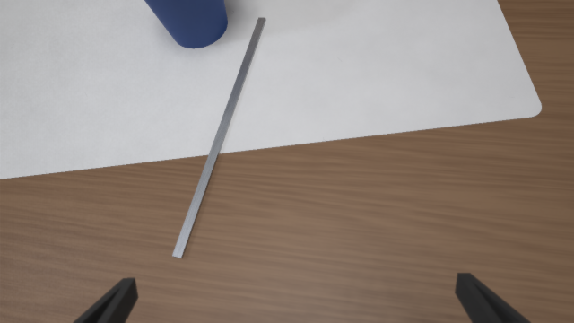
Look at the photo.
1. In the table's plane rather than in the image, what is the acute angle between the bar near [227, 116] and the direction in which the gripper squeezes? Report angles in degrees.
76
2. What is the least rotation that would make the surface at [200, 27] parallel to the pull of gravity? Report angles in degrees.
8
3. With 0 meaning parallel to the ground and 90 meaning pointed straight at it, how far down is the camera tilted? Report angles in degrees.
62
